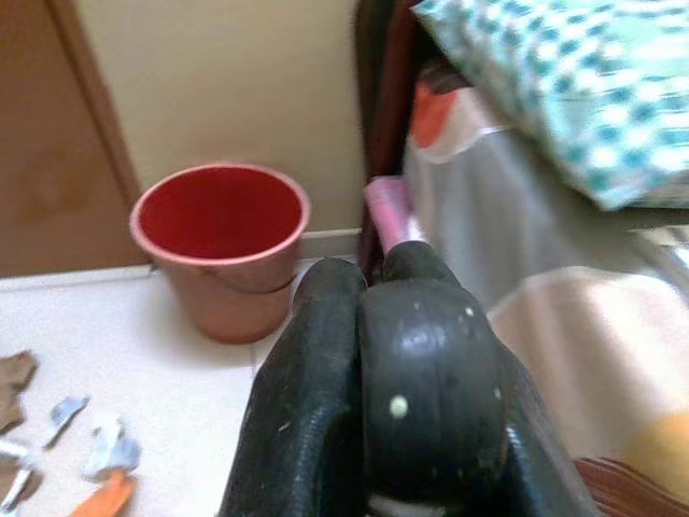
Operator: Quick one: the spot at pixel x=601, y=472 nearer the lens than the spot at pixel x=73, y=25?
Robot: yes
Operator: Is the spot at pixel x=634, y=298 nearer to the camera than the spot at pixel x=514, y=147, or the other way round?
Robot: the spot at pixel x=634, y=298
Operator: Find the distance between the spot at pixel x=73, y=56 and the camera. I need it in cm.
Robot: about 69.2 centimeters
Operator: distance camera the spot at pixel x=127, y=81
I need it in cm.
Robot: about 73.3 centimeters
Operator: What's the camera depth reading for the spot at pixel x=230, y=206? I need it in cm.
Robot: about 90.3 centimeters
